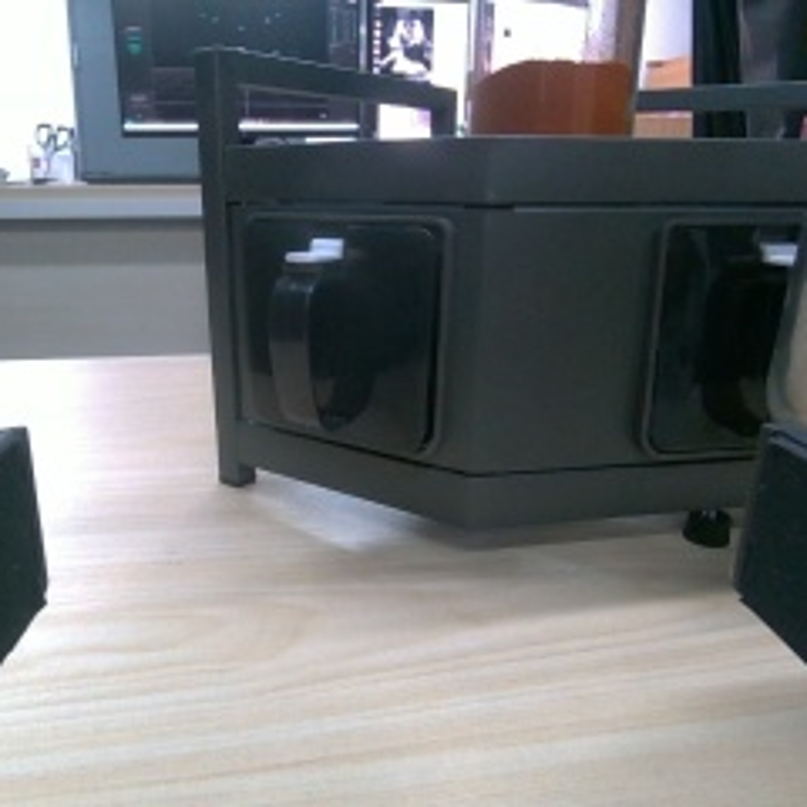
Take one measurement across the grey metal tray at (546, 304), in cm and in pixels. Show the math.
True span ≈ 11.0 cm
Edges: (440, 517), (503, 135)
Apparent span = √((503 − 440)² + (517 − 135)²) = 387 px
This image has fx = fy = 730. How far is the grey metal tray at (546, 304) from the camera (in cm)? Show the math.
Distance from the camera = focal length × true span ÷ apparent span = 730 × 11.0 ÷ 387 = 20.7 cm
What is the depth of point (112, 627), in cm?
18.8
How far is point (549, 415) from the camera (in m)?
0.216
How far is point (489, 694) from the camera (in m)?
0.165
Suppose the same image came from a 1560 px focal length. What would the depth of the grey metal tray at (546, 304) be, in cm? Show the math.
Distance from the camera = focal length × true span ÷ apparent span = 1560 × 11.0 ÷ 387 = 44.3 cm
